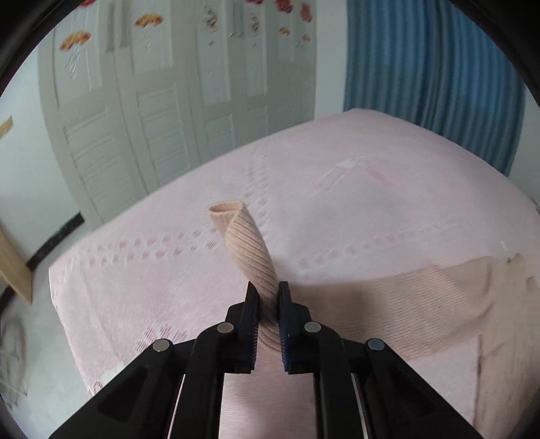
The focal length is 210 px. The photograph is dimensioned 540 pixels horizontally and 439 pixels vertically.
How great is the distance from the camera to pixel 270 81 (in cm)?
130.4

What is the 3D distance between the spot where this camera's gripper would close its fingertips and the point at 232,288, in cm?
7.8

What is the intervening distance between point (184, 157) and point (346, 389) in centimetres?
126.4

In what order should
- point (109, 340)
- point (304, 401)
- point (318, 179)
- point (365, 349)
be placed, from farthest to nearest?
point (318, 179)
point (109, 340)
point (304, 401)
point (365, 349)

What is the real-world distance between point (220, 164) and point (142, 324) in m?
0.34

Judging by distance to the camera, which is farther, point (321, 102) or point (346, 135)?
point (321, 102)

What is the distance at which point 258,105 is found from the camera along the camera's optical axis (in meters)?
1.34

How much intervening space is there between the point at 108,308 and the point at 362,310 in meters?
0.27

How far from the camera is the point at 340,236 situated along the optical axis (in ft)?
0.83

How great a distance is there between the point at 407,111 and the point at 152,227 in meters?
2.10

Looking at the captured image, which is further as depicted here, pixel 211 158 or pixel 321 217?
pixel 211 158

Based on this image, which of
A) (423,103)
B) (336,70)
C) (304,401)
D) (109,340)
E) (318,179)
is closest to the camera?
(304,401)

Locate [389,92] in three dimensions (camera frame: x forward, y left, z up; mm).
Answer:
(1315, -1121, 1298)

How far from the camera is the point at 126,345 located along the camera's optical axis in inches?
5.70

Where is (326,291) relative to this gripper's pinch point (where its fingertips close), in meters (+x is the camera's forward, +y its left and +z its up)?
(0.065, -0.059, -0.021)

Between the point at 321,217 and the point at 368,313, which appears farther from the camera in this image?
the point at 321,217

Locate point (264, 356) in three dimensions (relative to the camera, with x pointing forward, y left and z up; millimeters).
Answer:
(150, 3, -100)

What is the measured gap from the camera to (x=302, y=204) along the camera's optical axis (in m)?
0.30

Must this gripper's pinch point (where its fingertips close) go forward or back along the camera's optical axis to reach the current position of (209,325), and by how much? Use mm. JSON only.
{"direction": "forward", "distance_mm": 38}

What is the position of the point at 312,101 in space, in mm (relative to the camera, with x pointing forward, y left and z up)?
(1855, -485, 1416)

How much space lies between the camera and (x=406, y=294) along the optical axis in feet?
0.61

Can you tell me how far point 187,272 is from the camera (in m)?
0.21

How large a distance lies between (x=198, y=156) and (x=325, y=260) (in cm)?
117.7

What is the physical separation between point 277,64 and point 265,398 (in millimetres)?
1870

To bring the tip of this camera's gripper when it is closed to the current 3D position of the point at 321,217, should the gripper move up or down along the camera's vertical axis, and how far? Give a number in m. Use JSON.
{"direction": "up", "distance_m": 0.058}

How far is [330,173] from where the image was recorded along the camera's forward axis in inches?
14.83

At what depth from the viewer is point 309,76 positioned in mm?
1617
